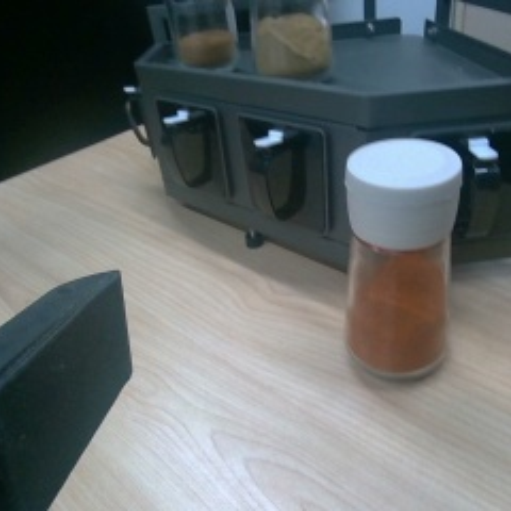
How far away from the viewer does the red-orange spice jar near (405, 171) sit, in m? 0.229 metres.
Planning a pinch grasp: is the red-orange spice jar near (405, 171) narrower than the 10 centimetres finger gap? Yes.
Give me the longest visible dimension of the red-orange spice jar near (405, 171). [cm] 14.2 centimetres.
